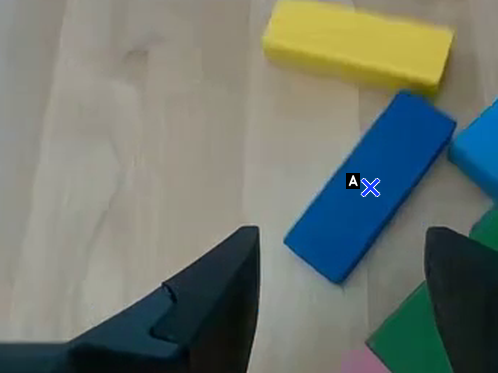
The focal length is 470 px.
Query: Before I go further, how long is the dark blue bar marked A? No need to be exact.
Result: approximately 7 cm
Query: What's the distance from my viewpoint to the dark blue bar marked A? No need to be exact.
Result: approximately 17 cm
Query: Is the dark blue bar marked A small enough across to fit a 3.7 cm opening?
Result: yes
